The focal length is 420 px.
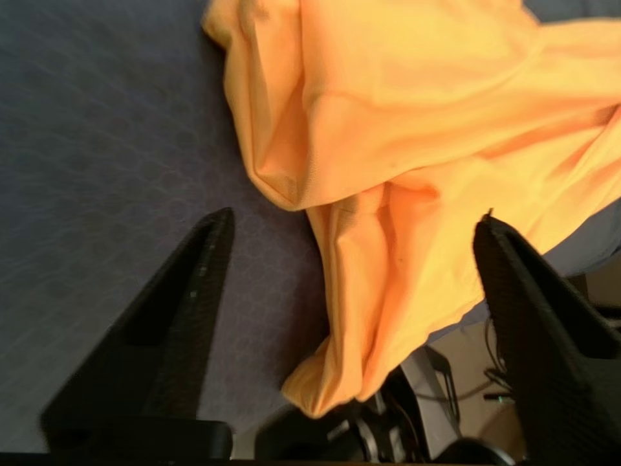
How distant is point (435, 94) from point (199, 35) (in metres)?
0.093

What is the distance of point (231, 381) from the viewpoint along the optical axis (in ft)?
0.551

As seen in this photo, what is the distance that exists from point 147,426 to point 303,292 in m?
0.119

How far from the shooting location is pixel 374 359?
0.620 feet

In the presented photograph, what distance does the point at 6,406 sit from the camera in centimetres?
12.1

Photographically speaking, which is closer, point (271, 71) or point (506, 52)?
point (271, 71)

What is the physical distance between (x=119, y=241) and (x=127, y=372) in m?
0.070

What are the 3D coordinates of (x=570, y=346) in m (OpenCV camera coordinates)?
(0.047, 0.021, 0.074)

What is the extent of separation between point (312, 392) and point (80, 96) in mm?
142

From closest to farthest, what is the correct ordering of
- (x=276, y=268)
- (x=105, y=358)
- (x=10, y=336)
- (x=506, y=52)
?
1. (x=105, y=358)
2. (x=10, y=336)
3. (x=276, y=268)
4. (x=506, y=52)

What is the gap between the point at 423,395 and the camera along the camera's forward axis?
705 mm

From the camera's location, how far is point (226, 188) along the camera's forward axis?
0.150 meters

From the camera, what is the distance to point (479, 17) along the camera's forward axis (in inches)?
8.13

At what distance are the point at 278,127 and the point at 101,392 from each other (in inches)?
4.03

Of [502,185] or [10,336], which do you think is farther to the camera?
[502,185]

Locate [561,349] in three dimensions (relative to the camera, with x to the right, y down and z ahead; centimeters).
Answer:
(4.5, 2.1, 7.4)

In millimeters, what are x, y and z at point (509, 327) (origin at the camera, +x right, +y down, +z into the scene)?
(45, 22, 94)

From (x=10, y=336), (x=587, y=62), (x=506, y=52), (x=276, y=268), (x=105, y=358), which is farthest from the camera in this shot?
(x=587, y=62)

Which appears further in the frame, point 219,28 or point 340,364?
point 340,364

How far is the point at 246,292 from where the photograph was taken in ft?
0.523

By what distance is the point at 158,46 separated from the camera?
13.8cm

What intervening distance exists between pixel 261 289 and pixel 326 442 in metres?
0.510

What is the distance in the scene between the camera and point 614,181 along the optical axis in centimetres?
34.4
